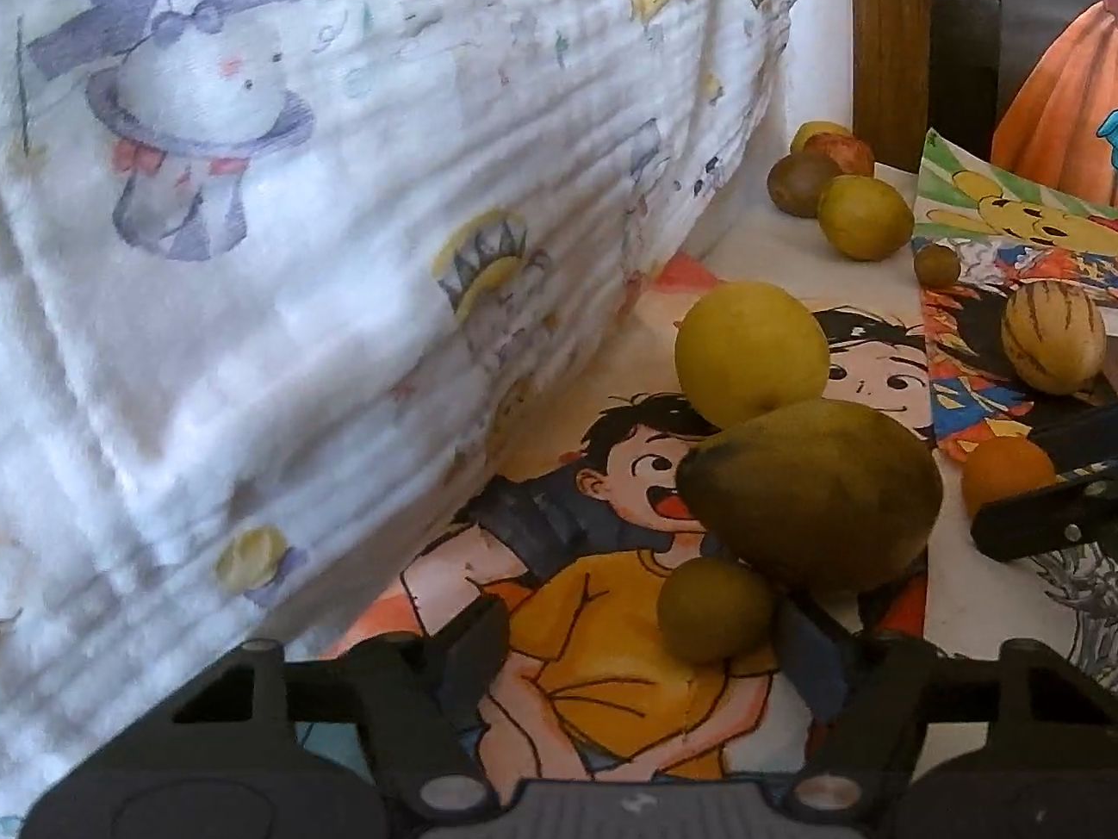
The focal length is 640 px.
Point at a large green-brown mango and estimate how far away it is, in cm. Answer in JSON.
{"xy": [813, 497], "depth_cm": 14.1}
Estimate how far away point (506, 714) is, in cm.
14.4
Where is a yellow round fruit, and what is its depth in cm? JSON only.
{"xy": [750, 357], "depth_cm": 20.6}
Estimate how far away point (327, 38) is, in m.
0.082
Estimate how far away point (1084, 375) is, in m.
0.228
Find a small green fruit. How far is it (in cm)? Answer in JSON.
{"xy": [714, 609], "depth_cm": 14.8}
